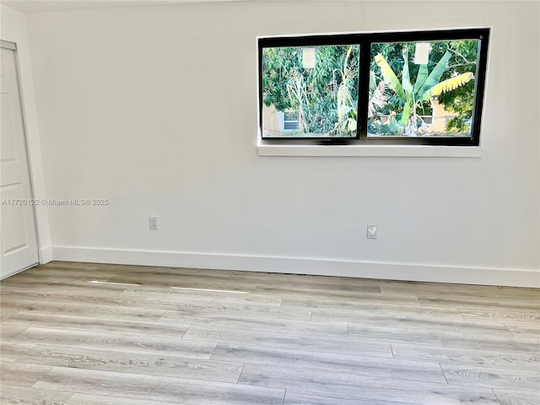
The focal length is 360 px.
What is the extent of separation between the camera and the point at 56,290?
9.45 ft

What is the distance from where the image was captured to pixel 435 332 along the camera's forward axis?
2.27m

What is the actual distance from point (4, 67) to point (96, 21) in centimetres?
86

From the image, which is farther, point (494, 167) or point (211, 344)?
point (494, 167)

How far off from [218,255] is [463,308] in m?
2.01

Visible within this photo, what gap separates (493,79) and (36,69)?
3.83 meters

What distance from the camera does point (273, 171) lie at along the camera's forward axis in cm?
310

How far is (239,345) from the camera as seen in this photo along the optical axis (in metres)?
2.13

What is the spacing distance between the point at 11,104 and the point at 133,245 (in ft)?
5.25

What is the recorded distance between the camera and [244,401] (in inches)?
66.7

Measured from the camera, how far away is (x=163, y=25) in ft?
9.93

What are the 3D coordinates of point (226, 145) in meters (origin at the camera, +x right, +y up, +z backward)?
(-0.37, 0.49, -3.12)

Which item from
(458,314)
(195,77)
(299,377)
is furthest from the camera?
(195,77)

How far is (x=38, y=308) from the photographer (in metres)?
2.58

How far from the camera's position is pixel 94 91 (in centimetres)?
322

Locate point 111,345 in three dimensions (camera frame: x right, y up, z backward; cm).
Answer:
(-93, -84, -214)

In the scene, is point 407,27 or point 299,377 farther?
point 407,27

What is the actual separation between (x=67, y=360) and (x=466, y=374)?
2142 mm

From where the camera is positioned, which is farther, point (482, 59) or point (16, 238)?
point (16, 238)

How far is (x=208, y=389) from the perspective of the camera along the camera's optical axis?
1771mm

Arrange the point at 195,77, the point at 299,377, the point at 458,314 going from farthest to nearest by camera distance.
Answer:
the point at 195,77 → the point at 458,314 → the point at 299,377

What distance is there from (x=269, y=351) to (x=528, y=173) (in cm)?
238

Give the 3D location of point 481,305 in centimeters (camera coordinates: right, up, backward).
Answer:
(153, -74, -262)
